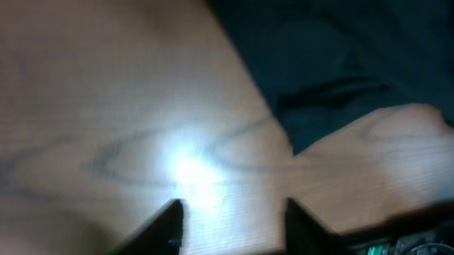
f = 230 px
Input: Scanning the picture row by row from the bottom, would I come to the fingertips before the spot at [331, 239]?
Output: No.
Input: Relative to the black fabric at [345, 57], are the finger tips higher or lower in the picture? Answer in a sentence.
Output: In the picture, the finger tips appear lower than the black fabric at [345, 57].
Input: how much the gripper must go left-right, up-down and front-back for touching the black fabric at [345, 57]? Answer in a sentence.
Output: The hand-frame displacement from the fingertips to the black fabric is 12.7 centimeters to the right, 3.1 centimeters up and 18.6 centimeters forward.
